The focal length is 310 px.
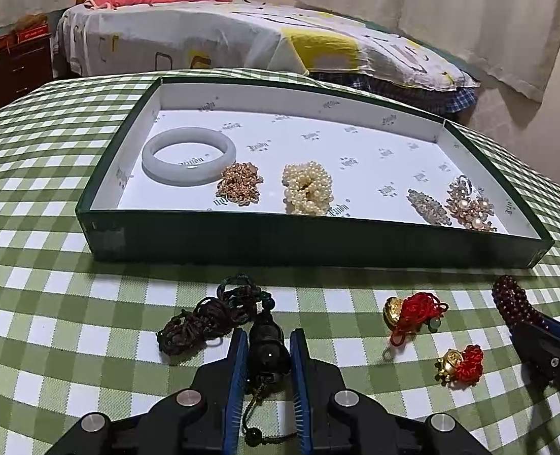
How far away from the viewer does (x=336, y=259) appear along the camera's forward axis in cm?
16.2

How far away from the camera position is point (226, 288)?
0.470ft

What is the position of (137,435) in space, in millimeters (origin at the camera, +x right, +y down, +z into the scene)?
(-35, 51, 59)

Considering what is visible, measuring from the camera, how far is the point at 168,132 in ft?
0.740

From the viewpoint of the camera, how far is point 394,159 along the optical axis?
11.08 inches

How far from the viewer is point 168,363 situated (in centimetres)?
11.2

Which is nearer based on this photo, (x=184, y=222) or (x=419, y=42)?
(x=184, y=222)

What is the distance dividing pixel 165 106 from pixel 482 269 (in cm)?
31.4

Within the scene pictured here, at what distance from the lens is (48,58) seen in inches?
51.13

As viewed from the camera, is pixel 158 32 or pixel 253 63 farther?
pixel 158 32

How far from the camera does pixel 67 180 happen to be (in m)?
0.186

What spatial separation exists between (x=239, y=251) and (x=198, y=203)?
5.4 cm

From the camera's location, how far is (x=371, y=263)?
169 millimetres

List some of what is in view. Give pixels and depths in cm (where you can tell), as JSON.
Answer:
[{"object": "dark cord necklace", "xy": [197, 322]}, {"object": "green tray", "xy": [319, 244], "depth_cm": 15.1}, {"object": "jade bangle", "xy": [188, 162]}]

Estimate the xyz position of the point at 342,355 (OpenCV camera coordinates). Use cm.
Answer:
(2.8, 5.6, 12.9)

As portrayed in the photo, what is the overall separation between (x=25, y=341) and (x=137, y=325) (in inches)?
2.30

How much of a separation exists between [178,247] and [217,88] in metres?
0.205

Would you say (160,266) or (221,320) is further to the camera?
(160,266)
